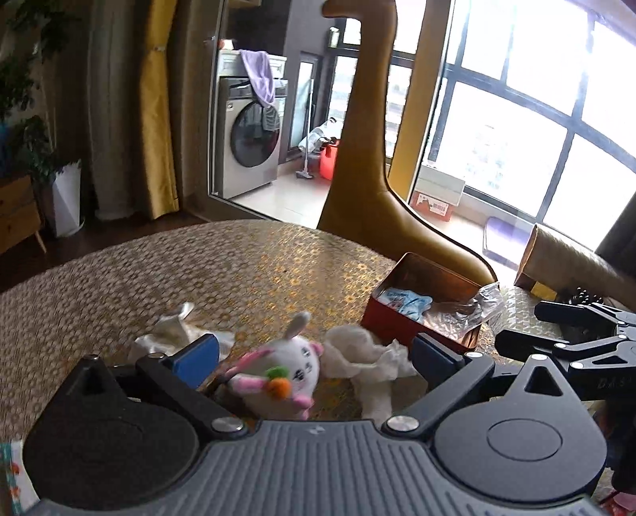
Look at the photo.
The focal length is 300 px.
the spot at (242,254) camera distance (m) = 0.563
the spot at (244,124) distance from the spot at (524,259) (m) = 1.641
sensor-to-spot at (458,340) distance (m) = 0.413
